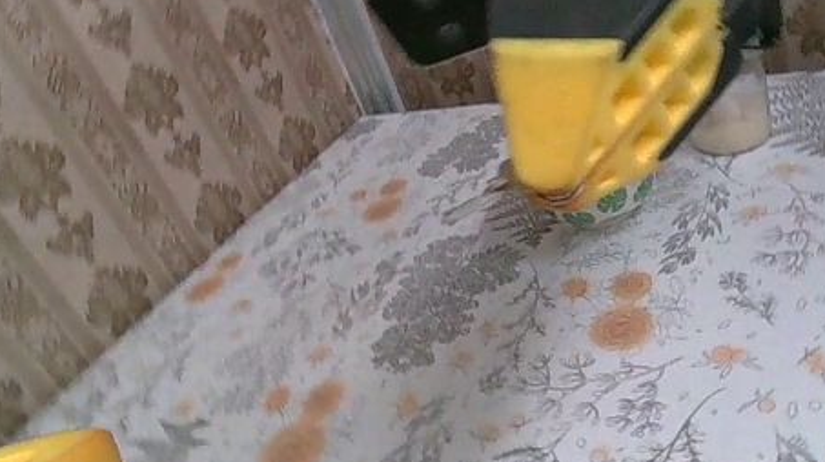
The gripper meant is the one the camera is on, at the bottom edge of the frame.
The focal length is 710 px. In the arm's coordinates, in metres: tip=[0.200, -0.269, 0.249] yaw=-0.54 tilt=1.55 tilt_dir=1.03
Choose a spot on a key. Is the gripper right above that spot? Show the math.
Key: at (552, 191)
Going straight down, the gripper lands: below the picture
Gap right in the picture ≈ 0.018 m
Gap up in the picture ≈ 0.089 m
Picture right, in the arm's axes = (cos(yaw), sin(yaw)) = (cos(-0.54), sin(-0.54)) = (0.858, -0.514)
Picture up, in the arm's axes = (-sin(yaw), cos(yaw)) = (0.514, 0.858)
Move = gap right × picture right + gap up × picture up = 0.018 × (0.858, -0.514) + 0.089 × (0.514, 0.858) = (0.061, 0.067) m
New position = tip + move = (0.200, -0.269) + (0.061, 0.067) = (0.261, -0.202) m
Distance to move = √(0.061² + 0.067²) = 0.091 m
Lined up (within 0.02 m)? 0.091 ≥ 0.02, so no
